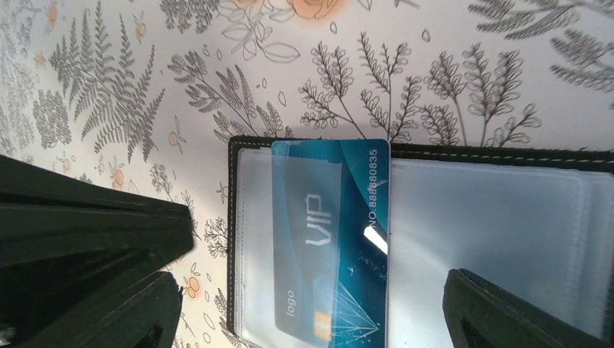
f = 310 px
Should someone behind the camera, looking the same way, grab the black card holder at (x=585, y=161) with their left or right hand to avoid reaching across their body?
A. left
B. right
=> B
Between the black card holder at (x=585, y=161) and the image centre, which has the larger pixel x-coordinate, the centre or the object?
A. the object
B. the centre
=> A
